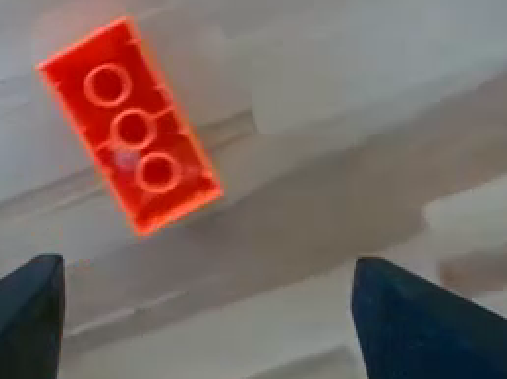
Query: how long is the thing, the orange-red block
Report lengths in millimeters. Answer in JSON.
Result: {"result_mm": 63}
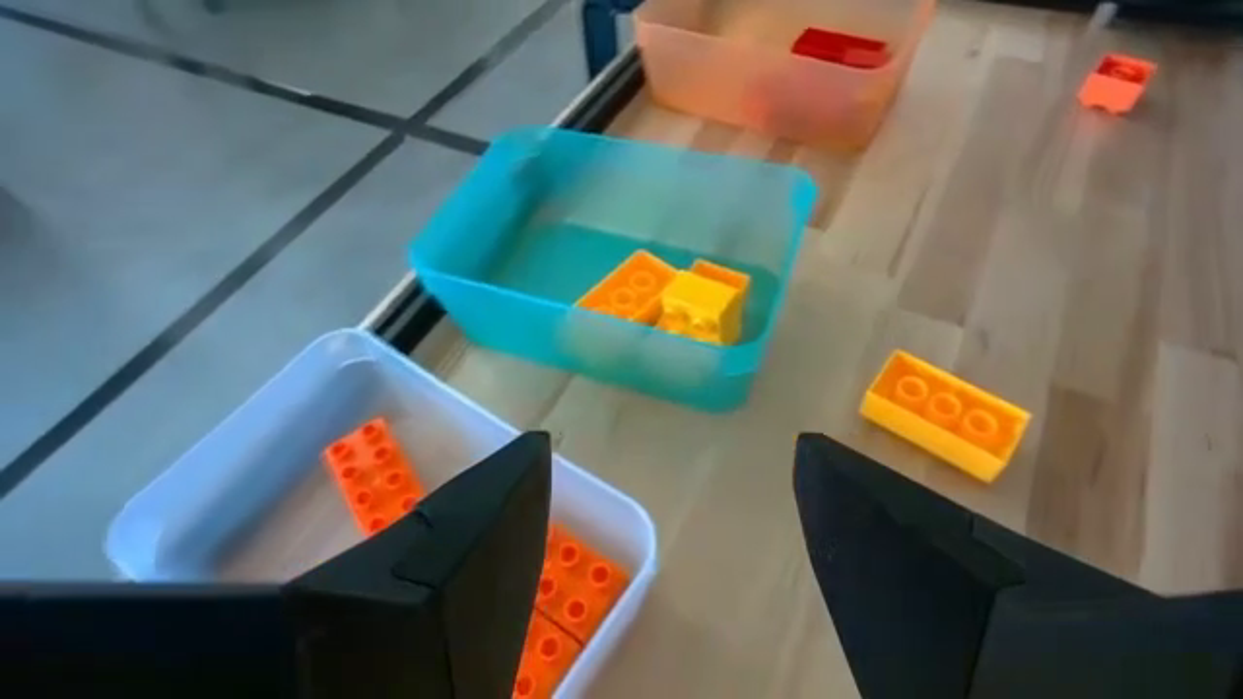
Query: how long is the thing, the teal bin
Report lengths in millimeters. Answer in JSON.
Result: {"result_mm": 196}
